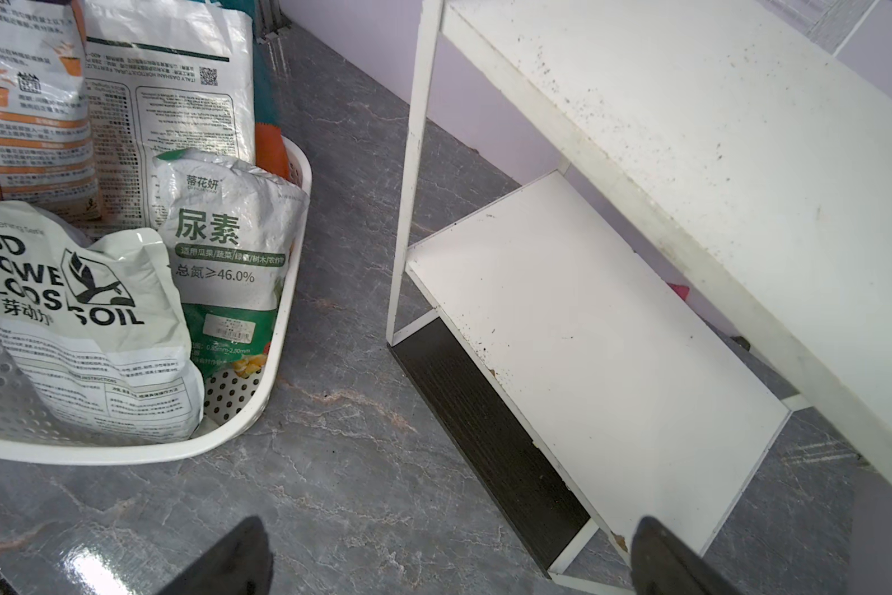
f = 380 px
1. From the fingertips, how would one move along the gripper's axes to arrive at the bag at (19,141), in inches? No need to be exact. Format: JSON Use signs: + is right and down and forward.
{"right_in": -11, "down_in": -3, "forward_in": 8}
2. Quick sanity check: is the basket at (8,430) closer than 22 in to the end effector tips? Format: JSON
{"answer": true}
